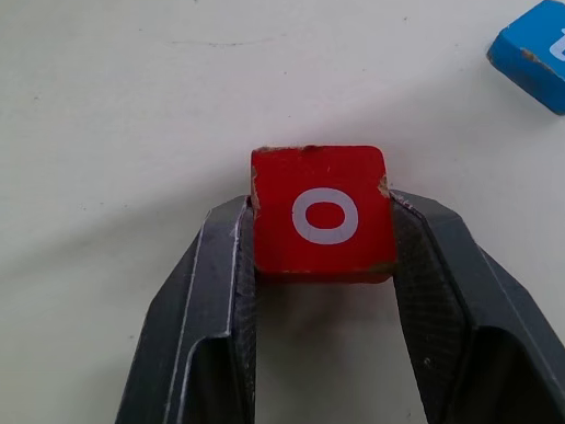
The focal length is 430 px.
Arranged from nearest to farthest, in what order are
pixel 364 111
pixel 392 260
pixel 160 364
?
1. pixel 160 364
2. pixel 392 260
3. pixel 364 111

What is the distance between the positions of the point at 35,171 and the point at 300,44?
8.8 centimetres

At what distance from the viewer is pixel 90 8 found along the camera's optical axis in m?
0.141

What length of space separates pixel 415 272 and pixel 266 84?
0.256 ft

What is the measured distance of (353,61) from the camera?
0.136 meters

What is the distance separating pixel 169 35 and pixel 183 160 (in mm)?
48

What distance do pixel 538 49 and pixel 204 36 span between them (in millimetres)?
101

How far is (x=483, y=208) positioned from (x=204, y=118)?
0.267ft

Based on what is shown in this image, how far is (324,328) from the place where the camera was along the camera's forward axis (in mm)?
102

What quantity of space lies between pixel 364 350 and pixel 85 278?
0.068 m

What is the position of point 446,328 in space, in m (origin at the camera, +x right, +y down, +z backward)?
(0.025, 0.018, -0.066)

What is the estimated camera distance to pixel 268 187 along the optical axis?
9.7cm

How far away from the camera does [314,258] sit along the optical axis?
91 millimetres

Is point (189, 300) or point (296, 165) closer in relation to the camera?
point (189, 300)

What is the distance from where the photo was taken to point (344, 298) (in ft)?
0.347

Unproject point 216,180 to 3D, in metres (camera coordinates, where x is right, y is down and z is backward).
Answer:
(-0.018, -0.009, -0.117)

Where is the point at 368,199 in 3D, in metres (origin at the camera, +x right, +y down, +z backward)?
(0.019, -0.003, -0.096)

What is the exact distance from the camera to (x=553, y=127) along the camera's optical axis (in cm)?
12.8

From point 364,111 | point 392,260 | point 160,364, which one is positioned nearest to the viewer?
point 160,364

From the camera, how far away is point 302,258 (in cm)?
9.1

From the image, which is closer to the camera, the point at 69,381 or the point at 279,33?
the point at 69,381

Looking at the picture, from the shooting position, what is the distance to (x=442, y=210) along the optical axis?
81mm

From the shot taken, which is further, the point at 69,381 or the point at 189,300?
the point at 69,381
